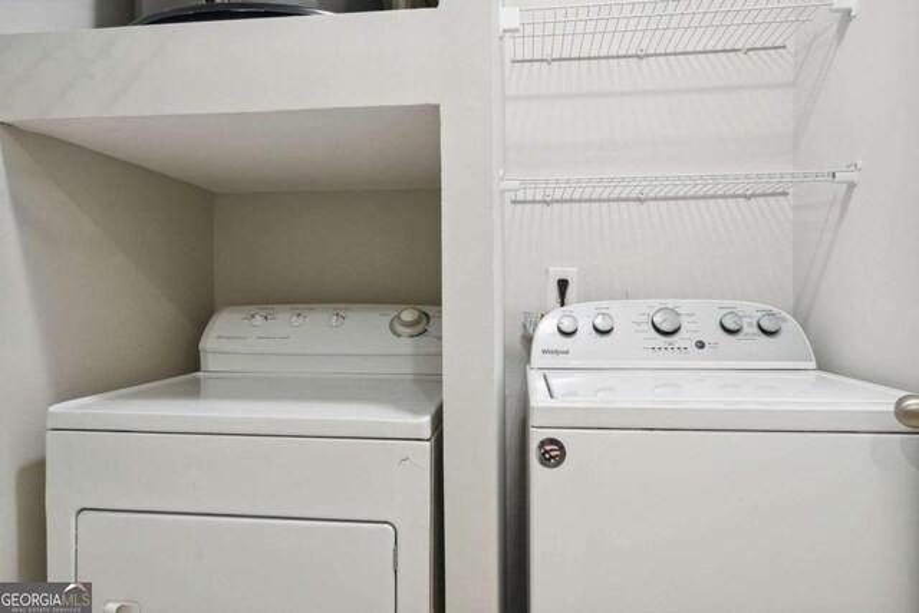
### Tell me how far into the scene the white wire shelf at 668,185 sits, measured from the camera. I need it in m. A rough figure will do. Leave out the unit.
1.5

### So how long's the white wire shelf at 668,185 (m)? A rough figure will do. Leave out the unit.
0.9

